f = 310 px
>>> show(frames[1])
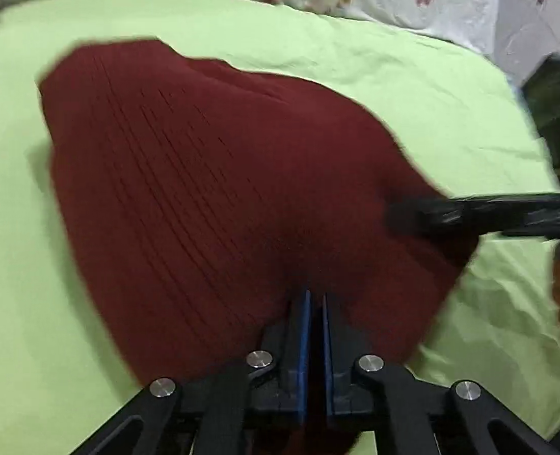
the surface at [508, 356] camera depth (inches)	7.7
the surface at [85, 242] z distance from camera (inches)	5.0
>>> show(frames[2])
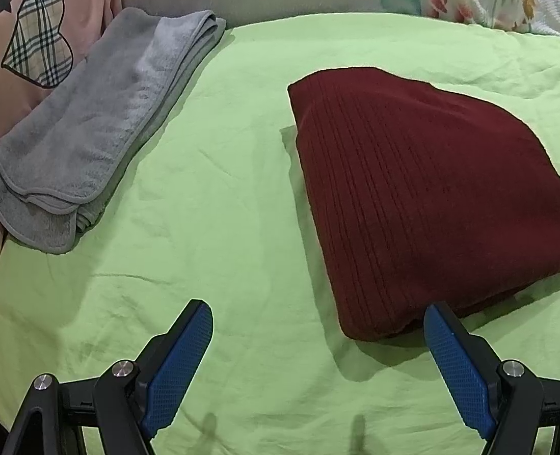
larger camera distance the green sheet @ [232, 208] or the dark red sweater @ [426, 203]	green sheet
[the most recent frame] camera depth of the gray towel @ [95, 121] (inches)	15.2
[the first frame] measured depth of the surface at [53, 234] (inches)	6.2
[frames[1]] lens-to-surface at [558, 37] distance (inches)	36.8
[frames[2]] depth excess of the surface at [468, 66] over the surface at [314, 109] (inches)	4.0
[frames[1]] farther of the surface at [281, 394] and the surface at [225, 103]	surface at [225, 103]
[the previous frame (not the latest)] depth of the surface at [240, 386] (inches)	2.7
